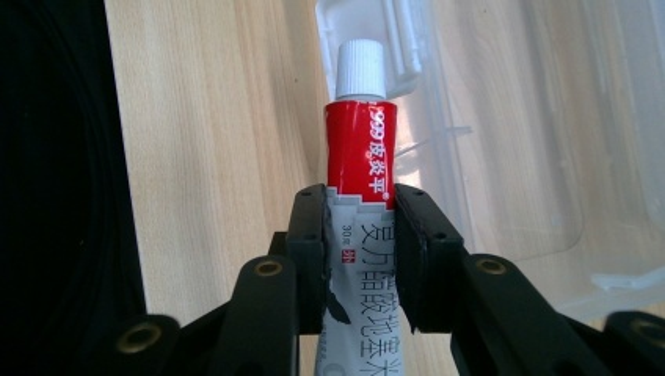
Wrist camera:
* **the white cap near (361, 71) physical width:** 1.2 cm.
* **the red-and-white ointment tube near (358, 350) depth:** 8.7 cm.
